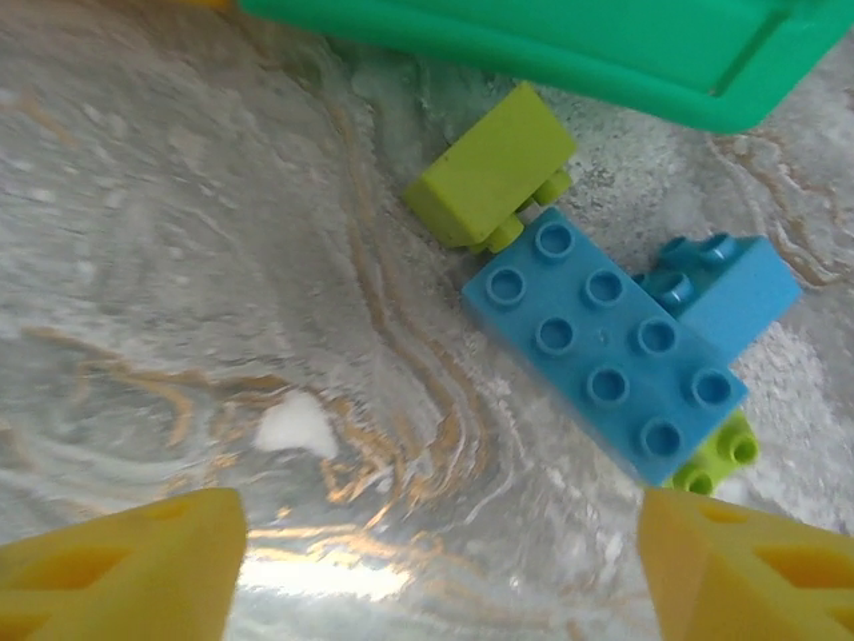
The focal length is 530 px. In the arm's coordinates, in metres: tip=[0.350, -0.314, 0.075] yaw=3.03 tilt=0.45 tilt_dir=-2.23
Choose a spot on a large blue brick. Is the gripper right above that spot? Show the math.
Large blue brick: at (607, 362)
Spot straight below the gripper: (394, 436)
Error right in the image ~ 0.045 m
Error up in the image ~ 0.023 m
Image right, in the arm's axes = (cos(yaw), sin(yaw)) = (cos(3.03), sin(3.03)) = (-0.994, 0.111)
Image up, in the arm's axes = (-sin(yaw), cos(yaw)) = (-0.111, -0.994)
Move = error right * image right + error up * image up = 0.045 * (-0.994, 0.111) + 0.023 * (-0.111, -0.994) = (-0.047, -0.018) m
Target = tip + move = (0.350, -0.314) + (-0.047, -0.018) = (0.303, -0.332) m
Distance to move = sqrt((-0.047)**2 + (-0.018)**2) = 0.050 m
Lined up (within 0.02 m)? 0.050 >= 0.02, so no
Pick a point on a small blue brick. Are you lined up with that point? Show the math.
Small blue brick: at (733, 286)
Spot straight below the gripper: (394, 436)
Error right in the image ~ 0.078 m
Error up in the image ~ 0.041 m
Image right, in the arm's axes = (cos(yaw), sin(yaw)) = (cos(3.03), sin(3.03)) = (-0.994, 0.111)
Image up, in the arm's axes = (-sin(yaw), cos(yaw)) = (-0.111, -0.994)
Move = error right * image right + error up * image up = 0.078 * (-0.994, 0.111) + 0.041 * (-0.111, -0.994) = (-0.082, -0.032) m
Target = tip + move = (0.350, -0.314) + (-0.082, -0.032) = (0.268, -0.346) m
Distance to move = sqrt((-0.082)**2 + (-0.032)**2) = 0.088 m
Lined up (within 0.02 m)? 0.088 >= 0.02, so no
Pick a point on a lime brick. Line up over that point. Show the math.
Lime brick: at (490, 180)
Spot straight below the gripper: (394, 436)
Error right in the image ~ 0.016 m
Error up in the image ~ 0.064 m
Image right, in the arm's axes = (cos(yaw), sin(yaw)) = (cos(3.03), sin(3.03)) = (-0.994, 0.111)
Image up, in the arm's axes = (-sin(yaw), cos(yaw)) = (-0.111, -0.994)
Move = error right * image right + error up * image up = 0.016 * (-0.994, 0.111) + 0.064 * (-0.111, -0.994) = (-0.023, -0.062) m
Target = tip + move = (0.350, -0.314) + (-0.023, -0.062) = (0.327, -0.376) m
Distance to move = sqrt((-0.023)**2 + (-0.062)**2) = 0.066 m
Lined up before moving (within 0.02 m)? 0.066 >= 0.02, so no
